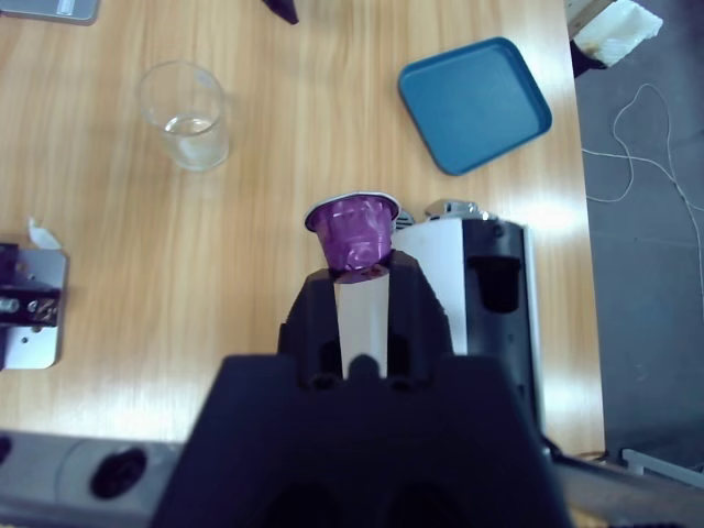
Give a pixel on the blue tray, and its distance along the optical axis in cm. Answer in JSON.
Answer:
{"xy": [475, 102], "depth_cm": 48.0}

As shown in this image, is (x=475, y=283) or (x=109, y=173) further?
(x=109, y=173)

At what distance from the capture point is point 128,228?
336mm

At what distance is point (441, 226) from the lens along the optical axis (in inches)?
8.15

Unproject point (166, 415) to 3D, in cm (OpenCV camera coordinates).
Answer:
(-19.6, 13.7, 32.9)

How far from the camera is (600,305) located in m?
1.519

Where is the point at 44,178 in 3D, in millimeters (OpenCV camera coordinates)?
(-316, -100, 318)

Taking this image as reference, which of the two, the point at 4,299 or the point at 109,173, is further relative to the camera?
the point at 109,173

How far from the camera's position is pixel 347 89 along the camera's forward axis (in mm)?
424

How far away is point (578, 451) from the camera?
1.549 ft

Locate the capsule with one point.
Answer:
(354, 232)

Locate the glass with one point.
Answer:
[188, 113]

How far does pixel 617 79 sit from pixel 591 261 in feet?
6.376

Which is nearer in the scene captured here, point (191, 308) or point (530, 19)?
point (191, 308)

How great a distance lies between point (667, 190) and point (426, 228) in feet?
7.567

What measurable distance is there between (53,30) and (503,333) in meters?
0.535

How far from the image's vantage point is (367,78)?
1.427ft

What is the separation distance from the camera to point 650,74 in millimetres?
1854

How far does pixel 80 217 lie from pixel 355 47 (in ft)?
1.264

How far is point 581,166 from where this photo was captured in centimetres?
53.3
